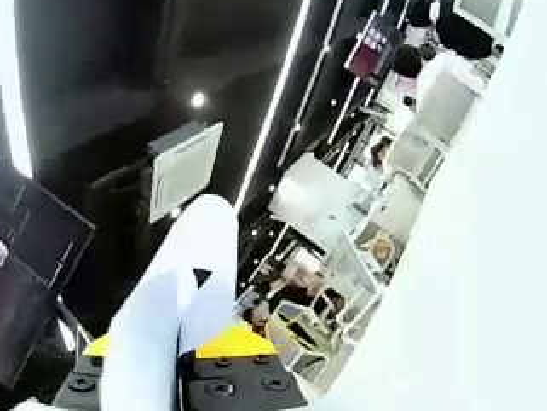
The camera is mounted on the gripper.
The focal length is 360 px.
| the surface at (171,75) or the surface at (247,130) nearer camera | the surface at (171,75) |
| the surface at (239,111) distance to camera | 4.31 m |
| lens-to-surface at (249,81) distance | 4.10 m |
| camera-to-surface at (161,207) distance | 3.57 m |
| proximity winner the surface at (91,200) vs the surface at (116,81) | the surface at (116,81) |
